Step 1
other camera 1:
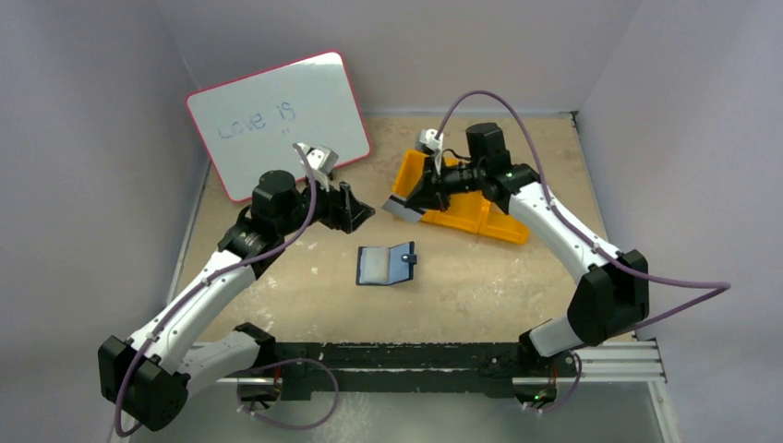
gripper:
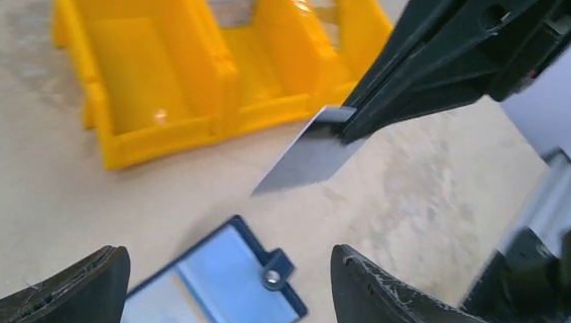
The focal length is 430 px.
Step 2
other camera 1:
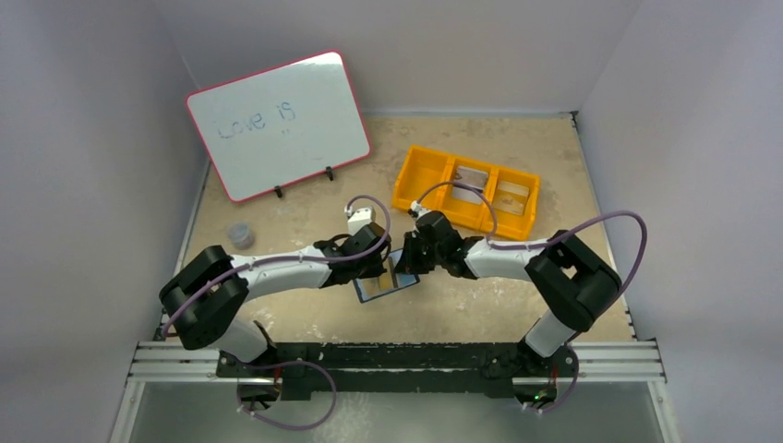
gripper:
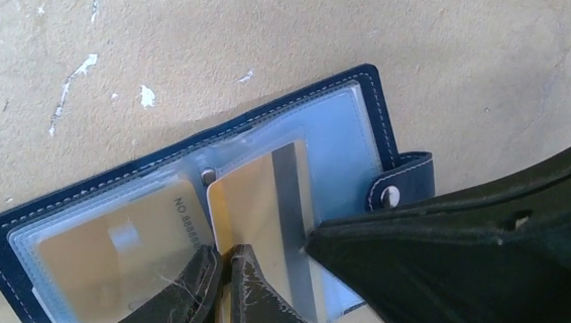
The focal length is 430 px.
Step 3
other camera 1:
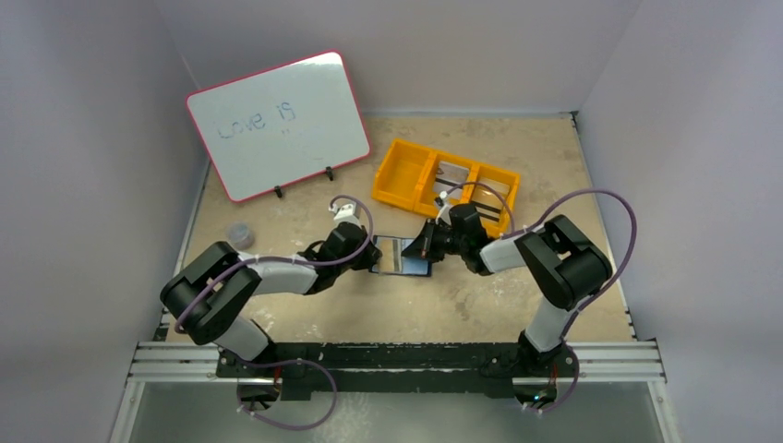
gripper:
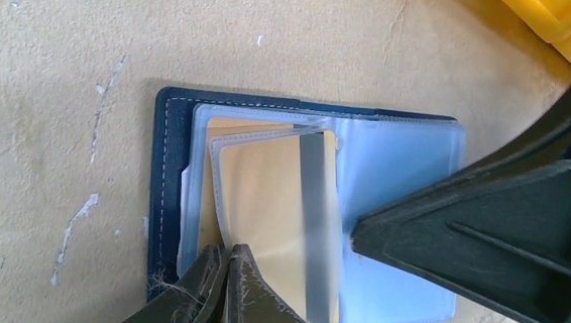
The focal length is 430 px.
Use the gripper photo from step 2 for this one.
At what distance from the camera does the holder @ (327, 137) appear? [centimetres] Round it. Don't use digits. Eighteen centimetres
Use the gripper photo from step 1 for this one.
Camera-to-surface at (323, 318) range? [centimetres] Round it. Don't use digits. Forty-two centimetres
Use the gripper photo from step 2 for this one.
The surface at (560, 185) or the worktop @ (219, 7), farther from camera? The worktop @ (219, 7)
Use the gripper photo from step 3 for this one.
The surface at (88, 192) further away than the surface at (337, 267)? No
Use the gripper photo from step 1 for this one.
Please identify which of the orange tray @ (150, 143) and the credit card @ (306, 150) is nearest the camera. The credit card
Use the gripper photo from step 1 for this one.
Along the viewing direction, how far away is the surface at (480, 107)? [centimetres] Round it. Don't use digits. Sixty-nine centimetres
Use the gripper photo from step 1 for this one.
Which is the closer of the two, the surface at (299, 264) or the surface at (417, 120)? The surface at (299, 264)
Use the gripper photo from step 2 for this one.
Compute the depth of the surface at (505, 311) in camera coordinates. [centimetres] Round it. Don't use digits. Thirteen centimetres
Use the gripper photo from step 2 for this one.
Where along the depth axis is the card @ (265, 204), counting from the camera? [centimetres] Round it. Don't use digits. Seventeen centimetres
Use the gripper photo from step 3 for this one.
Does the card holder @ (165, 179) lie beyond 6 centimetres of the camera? Yes
